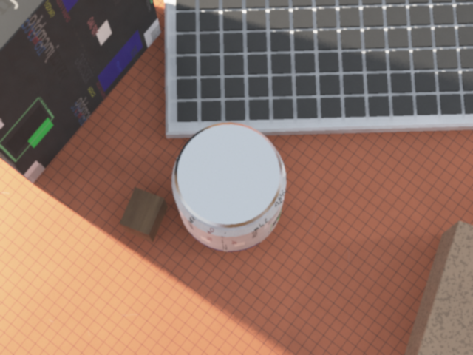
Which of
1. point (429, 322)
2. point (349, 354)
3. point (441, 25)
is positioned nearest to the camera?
point (429, 322)

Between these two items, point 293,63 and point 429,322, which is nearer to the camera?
point 429,322

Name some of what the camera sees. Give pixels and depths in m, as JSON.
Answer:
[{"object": "block", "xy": [143, 214], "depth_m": 0.688}]

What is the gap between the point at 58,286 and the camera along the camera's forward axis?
2.329 feet

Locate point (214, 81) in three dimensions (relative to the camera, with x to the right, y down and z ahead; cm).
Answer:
(-1.7, -7.6, 72.9)

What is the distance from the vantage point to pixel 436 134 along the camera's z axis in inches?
28.96

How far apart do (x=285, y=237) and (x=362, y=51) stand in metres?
0.163

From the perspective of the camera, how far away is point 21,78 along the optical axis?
0.585 metres

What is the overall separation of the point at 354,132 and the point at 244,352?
194mm

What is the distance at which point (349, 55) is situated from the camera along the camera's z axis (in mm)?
734

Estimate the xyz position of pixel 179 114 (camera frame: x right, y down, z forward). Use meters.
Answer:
(-0.045, -0.050, 0.723)

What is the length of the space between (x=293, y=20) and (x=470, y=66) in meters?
0.146

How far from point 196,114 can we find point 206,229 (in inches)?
4.71

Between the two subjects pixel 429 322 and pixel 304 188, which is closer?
pixel 429 322

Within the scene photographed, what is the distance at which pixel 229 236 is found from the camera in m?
0.641

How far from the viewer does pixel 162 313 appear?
70.5 cm

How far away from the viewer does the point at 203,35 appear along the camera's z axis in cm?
73.9

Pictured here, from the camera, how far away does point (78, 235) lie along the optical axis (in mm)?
719
